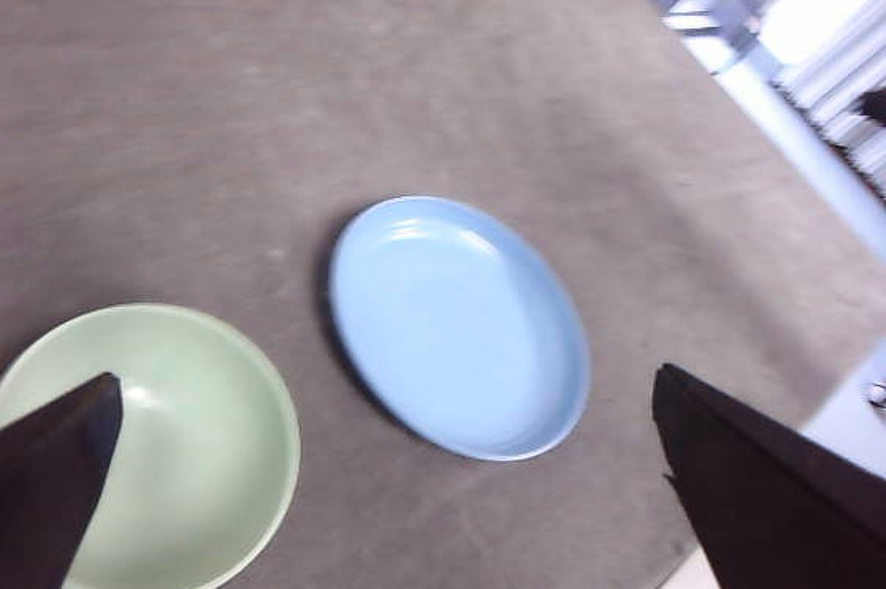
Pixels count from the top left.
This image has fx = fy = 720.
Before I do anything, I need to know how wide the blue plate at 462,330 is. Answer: 19.9 centimeters.
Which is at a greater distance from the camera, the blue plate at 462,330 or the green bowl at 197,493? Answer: The blue plate.
